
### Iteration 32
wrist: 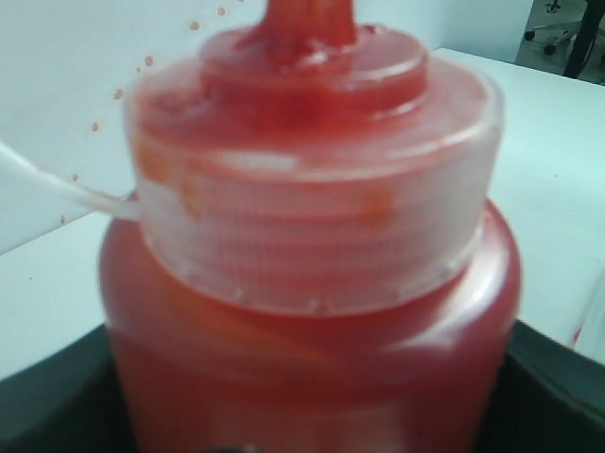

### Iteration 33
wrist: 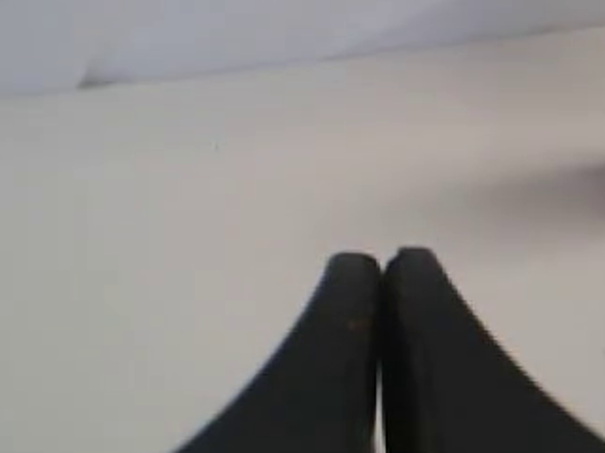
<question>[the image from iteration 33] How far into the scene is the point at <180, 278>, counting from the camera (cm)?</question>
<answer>49.9 centimeters</answer>
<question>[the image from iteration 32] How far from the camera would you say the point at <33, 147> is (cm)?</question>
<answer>26.1 centimeters</answer>
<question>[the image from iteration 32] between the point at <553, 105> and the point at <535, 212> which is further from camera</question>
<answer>the point at <553, 105></answer>
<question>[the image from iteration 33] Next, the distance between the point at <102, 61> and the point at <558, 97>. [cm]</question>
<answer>33.1 centimeters</answer>
